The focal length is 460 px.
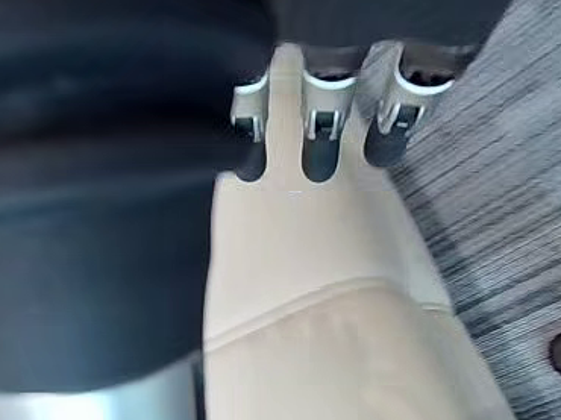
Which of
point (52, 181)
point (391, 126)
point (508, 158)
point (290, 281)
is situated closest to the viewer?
point (52, 181)

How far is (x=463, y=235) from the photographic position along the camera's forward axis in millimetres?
608

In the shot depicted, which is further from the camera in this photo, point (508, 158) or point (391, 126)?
point (508, 158)

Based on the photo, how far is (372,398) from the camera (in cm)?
26.3

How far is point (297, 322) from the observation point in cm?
28.2

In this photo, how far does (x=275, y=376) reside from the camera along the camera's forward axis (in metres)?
0.266

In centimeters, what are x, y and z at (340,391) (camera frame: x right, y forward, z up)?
(3.6, 26.0, -10.8)

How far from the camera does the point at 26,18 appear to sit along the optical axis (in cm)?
4.4

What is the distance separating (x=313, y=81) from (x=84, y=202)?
0.110 m

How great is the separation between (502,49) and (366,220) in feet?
1.404

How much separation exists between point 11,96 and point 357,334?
270 millimetres

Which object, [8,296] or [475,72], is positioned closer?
[8,296]

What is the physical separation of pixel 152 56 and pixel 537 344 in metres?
0.596

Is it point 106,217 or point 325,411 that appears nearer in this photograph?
point 106,217

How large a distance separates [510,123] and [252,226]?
0.445 metres

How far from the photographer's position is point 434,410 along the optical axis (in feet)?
0.884

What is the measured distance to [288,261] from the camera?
1.006ft

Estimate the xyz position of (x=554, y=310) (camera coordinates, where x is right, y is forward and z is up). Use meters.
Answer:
(0.312, 0.531, -0.116)

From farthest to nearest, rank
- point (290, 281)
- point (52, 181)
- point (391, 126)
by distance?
point (290, 281)
point (391, 126)
point (52, 181)

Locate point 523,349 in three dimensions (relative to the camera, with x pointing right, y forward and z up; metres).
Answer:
(0.285, 0.535, -0.164)

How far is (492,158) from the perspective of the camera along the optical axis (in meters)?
0.617

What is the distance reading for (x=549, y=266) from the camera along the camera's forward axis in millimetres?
547

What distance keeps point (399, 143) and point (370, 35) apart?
93 millimetres
